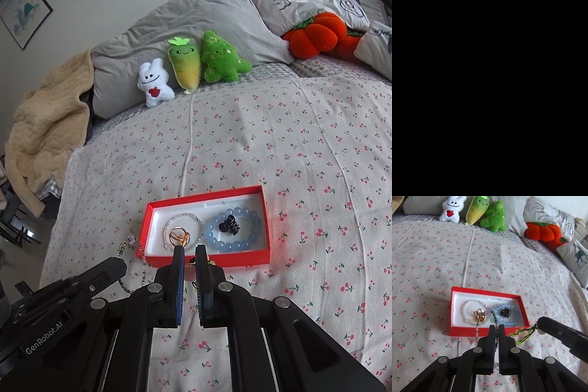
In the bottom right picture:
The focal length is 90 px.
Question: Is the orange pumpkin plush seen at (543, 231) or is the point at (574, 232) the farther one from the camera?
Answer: The point at (574, 232) is further.

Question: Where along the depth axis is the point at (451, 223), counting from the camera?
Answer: Looks like 43.7 cm.

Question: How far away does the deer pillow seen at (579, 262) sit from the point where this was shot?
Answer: The deer pillow seen at (579, 262) sits about 62.8 cm away.

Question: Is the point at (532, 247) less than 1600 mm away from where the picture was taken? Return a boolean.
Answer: true

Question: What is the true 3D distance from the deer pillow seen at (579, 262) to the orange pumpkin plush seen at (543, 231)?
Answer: ~38.0 cm

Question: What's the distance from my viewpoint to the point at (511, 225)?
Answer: It's about 65.4 cm away.

